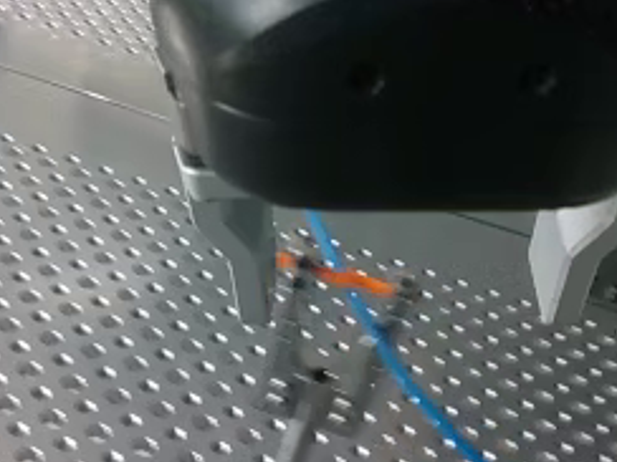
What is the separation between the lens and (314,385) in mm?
215

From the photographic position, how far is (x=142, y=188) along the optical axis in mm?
459

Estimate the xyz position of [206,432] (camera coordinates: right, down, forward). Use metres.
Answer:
(-0.045, 0.089, 0.338)

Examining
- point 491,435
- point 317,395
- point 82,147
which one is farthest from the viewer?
point 82,147

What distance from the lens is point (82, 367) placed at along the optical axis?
1.156 ft

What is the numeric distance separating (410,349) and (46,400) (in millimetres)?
179

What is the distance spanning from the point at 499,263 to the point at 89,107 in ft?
0.922

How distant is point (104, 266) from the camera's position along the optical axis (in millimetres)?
403

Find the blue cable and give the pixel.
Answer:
(408, 382)

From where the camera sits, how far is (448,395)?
0.382 metres

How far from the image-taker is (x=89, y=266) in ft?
1.316

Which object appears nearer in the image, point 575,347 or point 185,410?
point 185,410

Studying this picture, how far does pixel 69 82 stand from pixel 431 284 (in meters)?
0.276

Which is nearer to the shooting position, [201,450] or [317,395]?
[317,395]

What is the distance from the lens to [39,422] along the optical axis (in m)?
0.327

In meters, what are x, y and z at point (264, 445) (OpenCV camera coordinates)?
(-0.020, 0.095, 0.339)

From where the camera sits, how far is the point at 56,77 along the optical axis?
1.732 feet

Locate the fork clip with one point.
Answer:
(393, 339)

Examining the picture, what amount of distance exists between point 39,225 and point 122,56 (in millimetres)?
193
